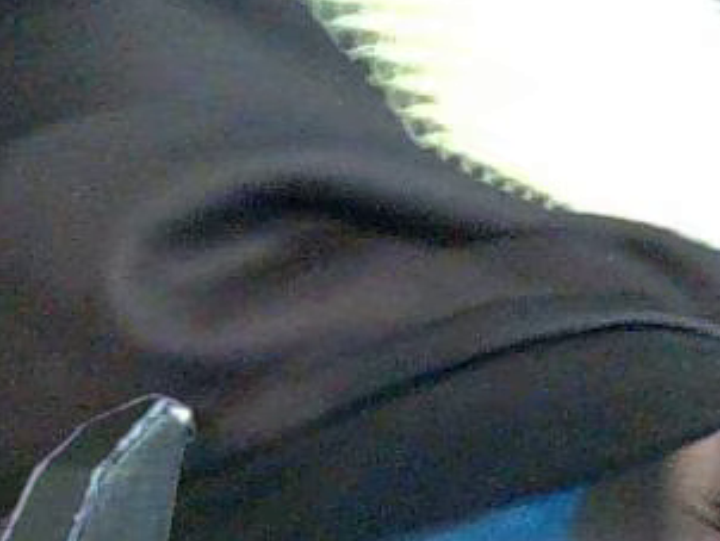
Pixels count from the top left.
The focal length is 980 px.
In this image, the depth of the spot at pixel x=146, y=423 is roughly 0.099 meters.
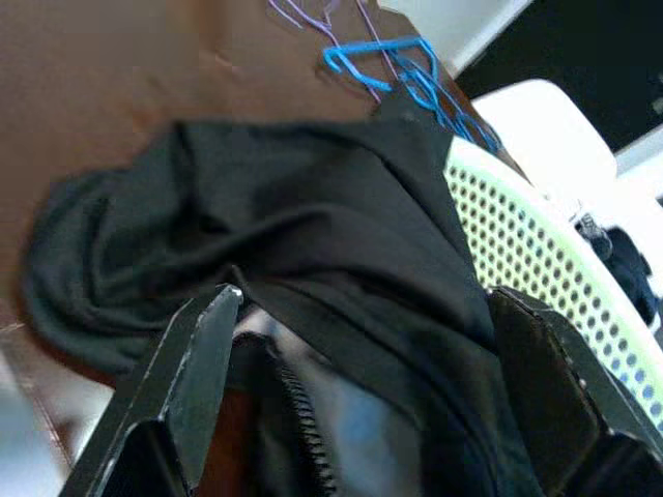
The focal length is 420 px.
In this image, the depth of the spot at pixel x=254, y=107 is roughly 0.350 meters.
